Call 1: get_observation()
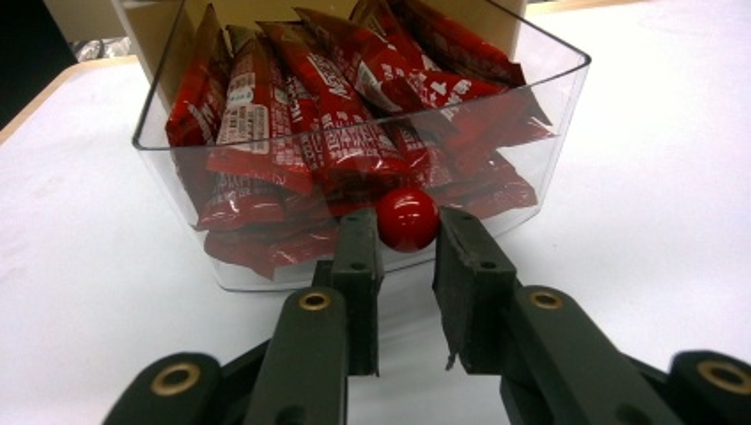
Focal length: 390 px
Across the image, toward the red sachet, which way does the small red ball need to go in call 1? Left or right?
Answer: Left.
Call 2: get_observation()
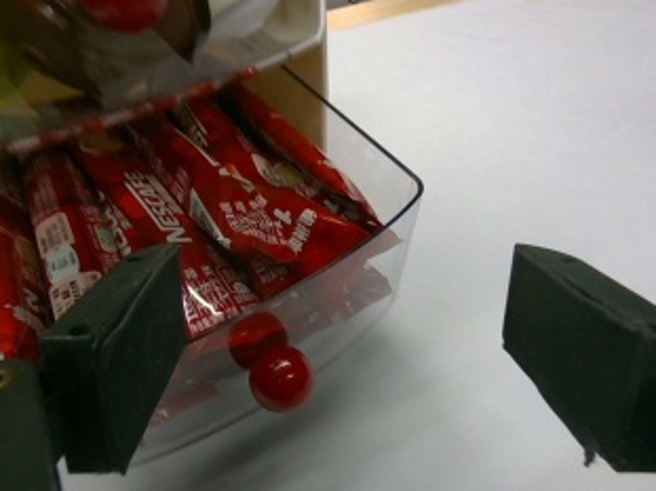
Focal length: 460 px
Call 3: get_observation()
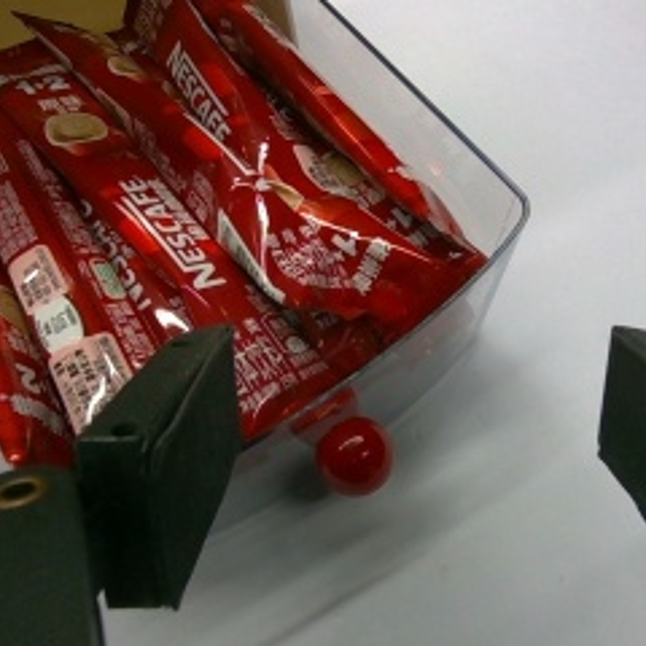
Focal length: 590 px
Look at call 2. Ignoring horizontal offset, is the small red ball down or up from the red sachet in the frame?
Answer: Down.
